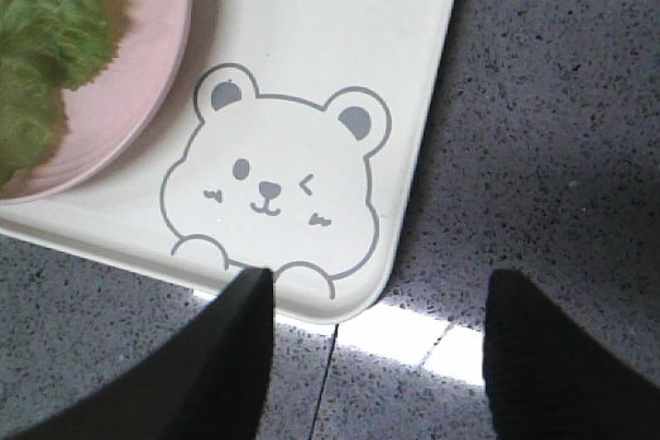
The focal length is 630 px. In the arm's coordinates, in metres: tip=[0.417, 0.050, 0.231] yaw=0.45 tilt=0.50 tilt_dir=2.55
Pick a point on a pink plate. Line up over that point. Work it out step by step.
Pink plate: at (111, 108)
Spot straight below the gripper: (475, 248)
Gap right in the image ~ -0.190 m
Gap up in the image ~ 0.067 m
Image right, in the arm's axes = (cos(yaw), sin(yaw)) = (cos(0.45), sin(0.45)) = (0.900, 0.435)
Image up, in the arm's axes = (-sin(yaw), cos(yaw)) = (-0.435, 0.900)
Move = gap right * image right + gap up * image up = -0.190 * (0.900, 0.435) + 0.067 * (-0.435, 0.900) = (-0.200, -0.022) m
New position = tip + move = (0.417, 0.050) + (-0.200, -0.022) = (0.217, 0.028) m
Distance to move = sqrt((-0.200)**2 + (-0.022)**2) = 0.201 m
Lined up before moving (within 0.02 m)? 0.201 >= 0.02, so no
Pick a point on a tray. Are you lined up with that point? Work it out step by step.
Tray: at (275, 159)
Spot straight below the gripper: (475, 248)
Gap right in the image ~ -0.098 m
Gap up in the image ~ 0.040 m
Image right, in the arm's axes = (cos(yaw), sin(yaw)) = (cos(0.45), sin(0.45)) = (0.900, 0.435)
Image up, in the arm's axes = (-sin(yaw), cos(yaw)) = (-0.435, 0.900)
Move = gap right * image right + gap up * image up = -0.098 * (0.900, 0.435) + 0.040 * (-0.435, 0.900) = (-0.106, -0.007) m
New position = tip + move = (0.417, 0.050) + (-0.106, -0.007) = (0.311, 0.043) m
Distance to move = sqrt((-0.106)**2 + (-0.007)**2) = 0.106 m
Lined up (within 0.02 m)? 0.106 >= 0.02, so no
